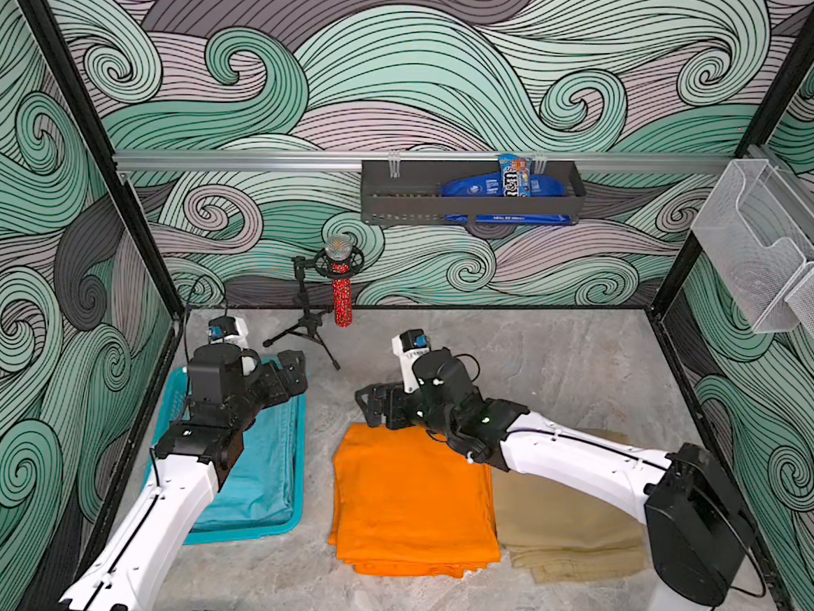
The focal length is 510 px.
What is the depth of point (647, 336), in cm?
119.1
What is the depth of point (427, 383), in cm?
65.2
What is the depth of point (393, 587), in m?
0.829
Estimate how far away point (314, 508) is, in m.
0.918
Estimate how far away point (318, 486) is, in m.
0.943
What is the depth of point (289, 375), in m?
0.742
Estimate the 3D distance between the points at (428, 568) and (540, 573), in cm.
18.1
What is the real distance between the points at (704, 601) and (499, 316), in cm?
81.6
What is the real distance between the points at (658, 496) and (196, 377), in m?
0.503
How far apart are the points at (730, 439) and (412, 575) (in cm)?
69.8
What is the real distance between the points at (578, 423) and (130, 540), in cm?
83.2
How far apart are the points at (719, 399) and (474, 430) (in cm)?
71.8
